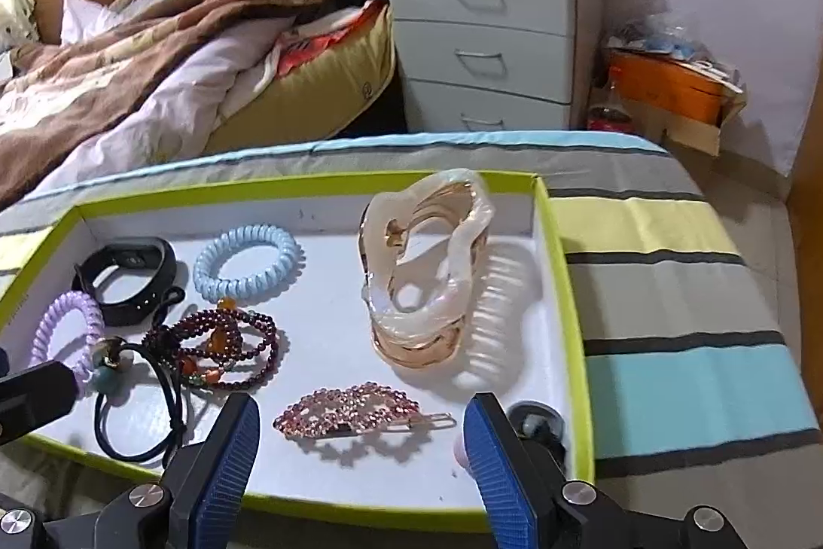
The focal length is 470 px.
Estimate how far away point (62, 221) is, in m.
0.25
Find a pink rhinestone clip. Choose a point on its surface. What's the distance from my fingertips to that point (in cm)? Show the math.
Where the fingertips would meet: at (362, 416), depth ≈ 12.9 cm
Pink rhinestone clip: at (354, 410), depth ≈ 16.1 cm
Forward = object depth − fingertip depth = 16.1 − 12.9 = 3.2 cm
Right of the fingertips ≈ -0.3 cm
Down from the fingertips ≈ 0.7 cm
Total distance = √(forward² + right² + down²) = √(3.2² + (-0.3)² + 0.7²) = 3.3 cm
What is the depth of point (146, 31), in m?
0.92
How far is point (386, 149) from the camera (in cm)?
28.9
